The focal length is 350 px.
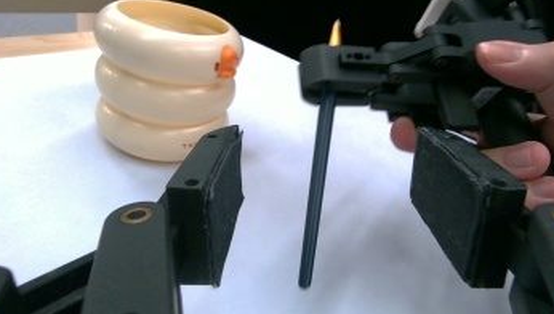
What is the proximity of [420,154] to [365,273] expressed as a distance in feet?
0.46

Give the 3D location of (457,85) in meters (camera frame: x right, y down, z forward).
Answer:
(0.090, -0.035, 0.168)

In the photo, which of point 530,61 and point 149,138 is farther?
point 149,138

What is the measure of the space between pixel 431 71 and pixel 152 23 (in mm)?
211

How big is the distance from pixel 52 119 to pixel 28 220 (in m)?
0.11

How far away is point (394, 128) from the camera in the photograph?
19.9 cm

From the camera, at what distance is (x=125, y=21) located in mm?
220

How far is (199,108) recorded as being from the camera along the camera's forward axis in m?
0.25

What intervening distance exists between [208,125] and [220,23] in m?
0.08

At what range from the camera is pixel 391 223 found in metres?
0.27

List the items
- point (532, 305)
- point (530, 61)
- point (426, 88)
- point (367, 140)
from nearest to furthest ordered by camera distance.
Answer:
point (532, 305) < point (530, 61) < point (426, 88) < point (367, 140)

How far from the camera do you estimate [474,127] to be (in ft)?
0.53

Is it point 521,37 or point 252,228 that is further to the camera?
point 252,228

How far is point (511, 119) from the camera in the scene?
0.17 m

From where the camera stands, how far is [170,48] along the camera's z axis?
21.7 cm

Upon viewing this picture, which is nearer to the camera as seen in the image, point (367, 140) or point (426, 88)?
point (426, 88)

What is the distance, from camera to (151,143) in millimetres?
252

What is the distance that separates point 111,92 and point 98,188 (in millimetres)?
65

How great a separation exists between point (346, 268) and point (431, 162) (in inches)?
5.77

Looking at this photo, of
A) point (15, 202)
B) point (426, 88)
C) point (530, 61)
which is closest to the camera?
point (530, 61)

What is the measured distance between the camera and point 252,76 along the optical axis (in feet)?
1.48

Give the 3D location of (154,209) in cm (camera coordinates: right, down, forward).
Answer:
(-2.5, 1.1, 7.3)

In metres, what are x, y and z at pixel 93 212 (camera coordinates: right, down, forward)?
(-0.112, 0.034, 0.217)
